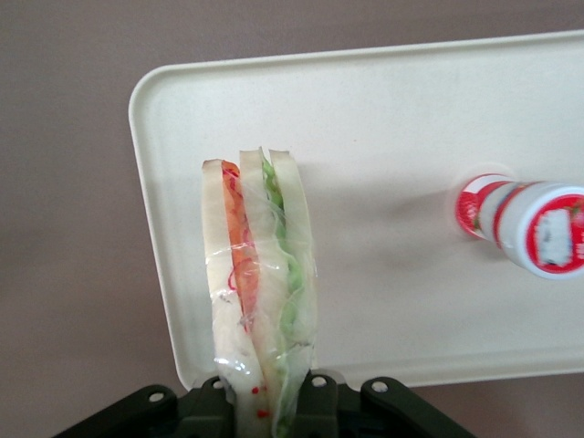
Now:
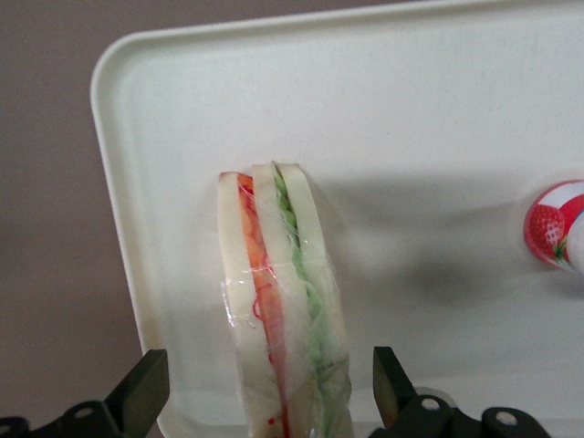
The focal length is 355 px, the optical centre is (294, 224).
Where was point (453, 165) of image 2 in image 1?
[403, 164]
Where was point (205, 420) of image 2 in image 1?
[216, 370]
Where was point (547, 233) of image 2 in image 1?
[469, 211]
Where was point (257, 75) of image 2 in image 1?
[257, 97]
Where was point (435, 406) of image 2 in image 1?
on the gripper
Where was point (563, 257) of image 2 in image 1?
[478, 228]
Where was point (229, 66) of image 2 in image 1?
[235, 90]
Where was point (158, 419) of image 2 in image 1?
[178, 370]
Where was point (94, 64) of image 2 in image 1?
[128, 87]
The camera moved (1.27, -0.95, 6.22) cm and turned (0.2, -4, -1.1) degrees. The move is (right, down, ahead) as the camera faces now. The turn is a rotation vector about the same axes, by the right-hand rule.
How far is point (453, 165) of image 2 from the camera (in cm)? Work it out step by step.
Match in image 1: (403, 164)
Lens distortion: small
Corrected for the turn = (403, 164) rotated by (-0.2, 4, 1.1) degrees = (432, 166)
Parallax in x = 432 − 453 = -21 px
Pixels from centre = 432 − 294 = 138 px
Depth = (focal length × move right − pixels from centre × move ahead) / parallax = (355 × 1.27 − 138 × 6.22) / (-21) = (450.85 − 858.36) / (-21) = -407.51 / (-21) = 19.4 cm
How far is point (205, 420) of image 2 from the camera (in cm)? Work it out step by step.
Match in image 1: (216, 370)
Lens distortion: small
Corrected for the turn = (216, 370) rotated by (-0.2, 4, 1.1) degrees = (239, 368)
Parallax in y = 368 − 420 = -52 px
Pixels from centre = 368 − 224 = 144 px
Depth = (focal length × move down − pixels from centre × move ahead) / parallax = (355 × (-0.95) − 144 × 6.22) / (-52) = (-337.25 − 895.68) / (-52) = -1232.93 / (-52) = 23.7 cm
